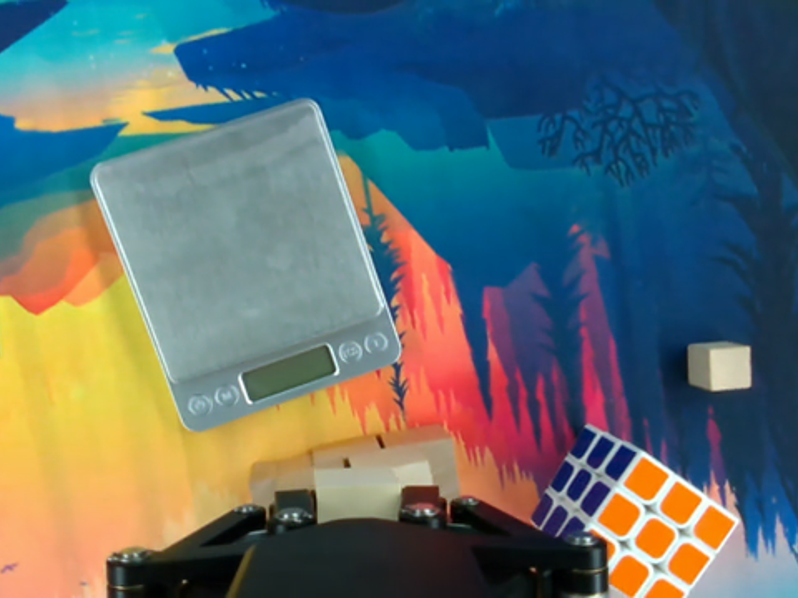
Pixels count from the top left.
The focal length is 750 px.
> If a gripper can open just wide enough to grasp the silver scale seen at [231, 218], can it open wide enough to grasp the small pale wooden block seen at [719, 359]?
Yes
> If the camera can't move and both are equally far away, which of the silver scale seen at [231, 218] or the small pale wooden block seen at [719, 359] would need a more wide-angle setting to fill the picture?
The silver scale
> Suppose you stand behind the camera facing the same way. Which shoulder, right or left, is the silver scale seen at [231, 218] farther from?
Right
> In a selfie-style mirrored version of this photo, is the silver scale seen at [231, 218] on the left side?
No
